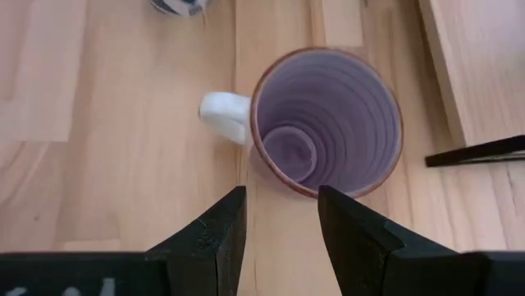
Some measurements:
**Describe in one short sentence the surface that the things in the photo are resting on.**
They are on a light-coloured wooden surface.

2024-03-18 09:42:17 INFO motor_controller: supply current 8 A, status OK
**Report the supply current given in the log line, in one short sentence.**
The supply current is 8 A.

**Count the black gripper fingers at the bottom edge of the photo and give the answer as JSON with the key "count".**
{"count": 2}

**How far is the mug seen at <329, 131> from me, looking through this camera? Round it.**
21 cm.

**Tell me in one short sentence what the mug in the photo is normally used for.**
It is normally used for drinking beverages such as coffee or tea.

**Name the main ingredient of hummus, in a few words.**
Chickpeas

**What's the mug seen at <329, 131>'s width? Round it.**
8 cm.

